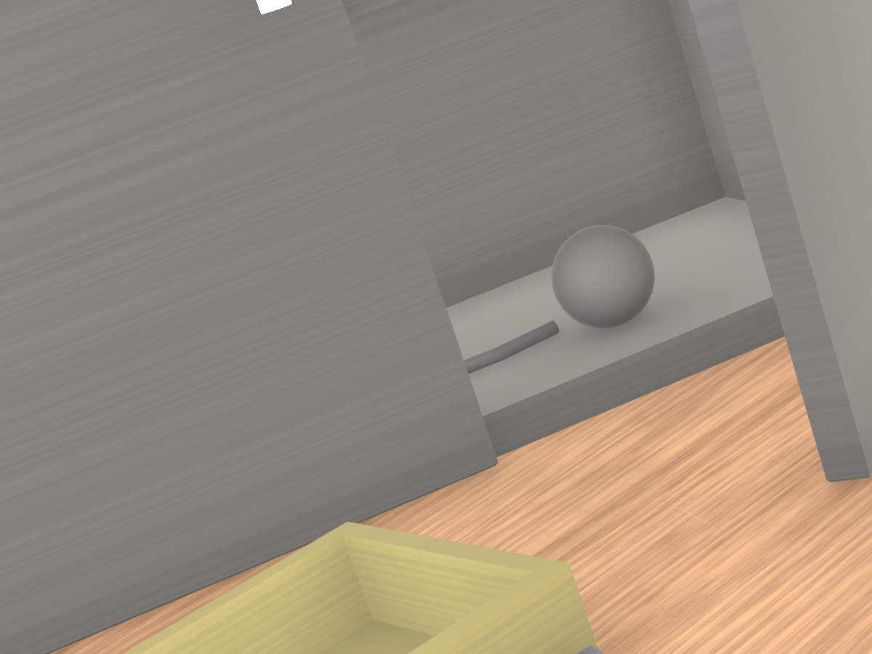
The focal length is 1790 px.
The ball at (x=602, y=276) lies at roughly 28.5 inches from the camera.
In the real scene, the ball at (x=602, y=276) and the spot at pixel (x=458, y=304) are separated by 6.2 inches, point to point.
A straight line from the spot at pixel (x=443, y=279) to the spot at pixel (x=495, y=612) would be 16.1 inches long.
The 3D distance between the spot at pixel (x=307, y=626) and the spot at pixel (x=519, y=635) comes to 4.1 inches.
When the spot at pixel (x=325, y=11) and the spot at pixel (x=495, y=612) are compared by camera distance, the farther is the spot at pixel (x=325, y=11).
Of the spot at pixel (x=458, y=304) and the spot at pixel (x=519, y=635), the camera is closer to the spot at pixel (x=519, y=635).
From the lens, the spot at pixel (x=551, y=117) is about 34.3 inches away.
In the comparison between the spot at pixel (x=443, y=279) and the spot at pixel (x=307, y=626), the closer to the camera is the spot at pixel (x=307, y=626).
